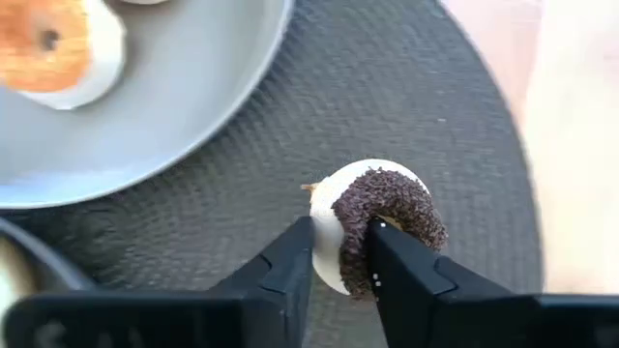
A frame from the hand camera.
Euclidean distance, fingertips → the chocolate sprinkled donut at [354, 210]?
15 millimetres.
